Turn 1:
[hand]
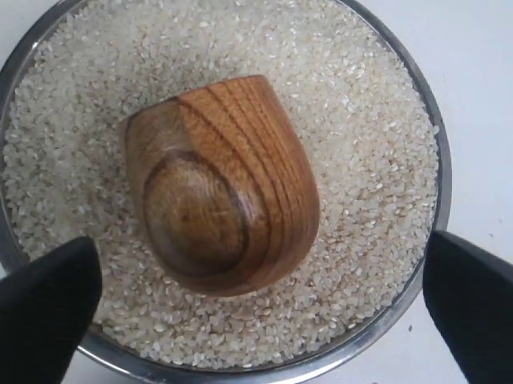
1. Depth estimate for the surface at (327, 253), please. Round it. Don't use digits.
Nineteen centimetres.
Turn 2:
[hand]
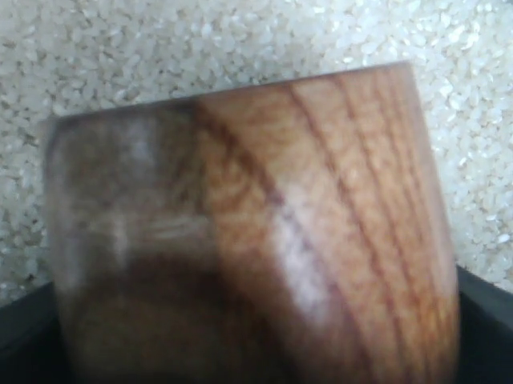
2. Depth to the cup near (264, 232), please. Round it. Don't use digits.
Six centimetres.
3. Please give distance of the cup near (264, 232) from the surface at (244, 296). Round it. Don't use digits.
One centimetre.
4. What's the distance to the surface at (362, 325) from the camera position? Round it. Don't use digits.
Six centimetres.
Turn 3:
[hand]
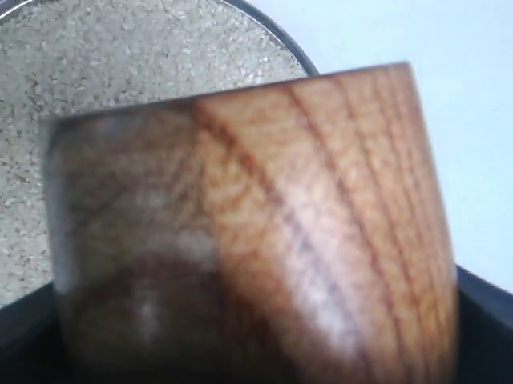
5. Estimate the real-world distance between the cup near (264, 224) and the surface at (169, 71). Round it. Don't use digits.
Eighteen centimetres.
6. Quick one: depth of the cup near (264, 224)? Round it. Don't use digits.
Six centimetres.
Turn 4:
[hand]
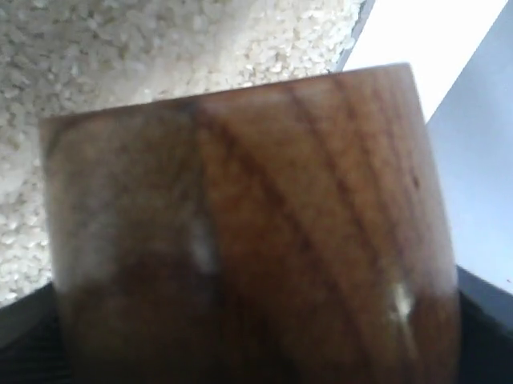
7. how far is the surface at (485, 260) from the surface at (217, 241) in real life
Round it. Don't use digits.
Fifty-four centimetres.
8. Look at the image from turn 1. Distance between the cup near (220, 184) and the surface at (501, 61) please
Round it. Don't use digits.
Twenty-five centimetres.
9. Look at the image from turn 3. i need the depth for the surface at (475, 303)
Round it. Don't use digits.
Eight centimetres.
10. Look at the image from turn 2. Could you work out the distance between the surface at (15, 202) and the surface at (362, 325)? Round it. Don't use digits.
Nine centimetres.
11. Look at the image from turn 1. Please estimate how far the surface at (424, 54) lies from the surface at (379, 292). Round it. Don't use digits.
Seventeen centimetres.
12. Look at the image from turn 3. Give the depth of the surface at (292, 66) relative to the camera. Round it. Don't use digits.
Twenty-four centimetres.
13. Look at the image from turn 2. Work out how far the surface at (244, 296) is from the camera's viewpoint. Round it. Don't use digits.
Six centimetres.
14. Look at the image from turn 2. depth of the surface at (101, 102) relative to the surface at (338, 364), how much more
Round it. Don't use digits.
Five centimetres.
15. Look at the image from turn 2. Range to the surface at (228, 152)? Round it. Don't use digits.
Six centimetres.
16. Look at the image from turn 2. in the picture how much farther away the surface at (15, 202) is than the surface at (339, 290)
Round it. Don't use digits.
Four centimetres.
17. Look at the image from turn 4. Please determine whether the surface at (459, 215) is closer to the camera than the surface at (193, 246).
No.
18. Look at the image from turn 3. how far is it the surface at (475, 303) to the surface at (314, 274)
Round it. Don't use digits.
Four centimetres.
